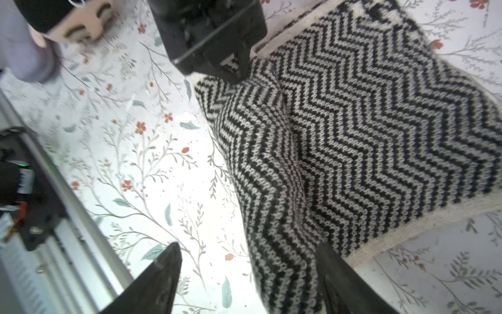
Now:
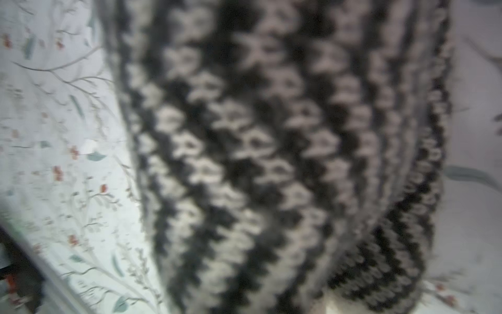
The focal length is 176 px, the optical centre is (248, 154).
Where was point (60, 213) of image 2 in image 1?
[124, 159]
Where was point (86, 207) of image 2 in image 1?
[158, 160]
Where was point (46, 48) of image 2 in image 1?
hidden
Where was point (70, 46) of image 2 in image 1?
hidden
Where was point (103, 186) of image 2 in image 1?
[186, 148]
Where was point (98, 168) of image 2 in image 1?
[188, 134]
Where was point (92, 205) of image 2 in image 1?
[166, 160]
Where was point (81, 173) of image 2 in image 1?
[168, 134]
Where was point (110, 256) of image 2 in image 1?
[165, 206]
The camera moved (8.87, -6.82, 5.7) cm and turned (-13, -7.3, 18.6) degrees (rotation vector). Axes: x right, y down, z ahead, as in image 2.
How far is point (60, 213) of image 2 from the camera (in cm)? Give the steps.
Match in image 1: (124, 159)
Lens distortion: small
Corrected for the turn = (124, 159) rotated by (13, 7.3, -18.6) degrees = (156, 154)
Shift in x = 156 - 60 = 96 px
Pixels from centre = 156 - 248 = -92 px
Depth = (focal length * move right - pixels from centre * move ahead) / shift = (176 * 8.87 - (-92) * 5.7) / 96 = (1561.12 - (-524.4)) / 96 = 2085.52 / 96 = 21.7 cm
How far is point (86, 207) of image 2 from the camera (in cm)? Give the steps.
Match in image 1: (158, 160)
Lens distortion: small
Corrected for the turn = (158, 160) rotated by (13, 7.3, -18.6) degrees = (184, 145)
Shift in x = 184 - 86 = 98 px
Pixels from centre = 184 - 248 = -64 px
Depth = (focal length * move right - pixels from centre * move ahead) / shift = (176 * 8.87 - (-64) * 5.7) / 98 = (1561.12 - (-364.8)) / 98 = 1925.92 / 98 = 19.7 cm
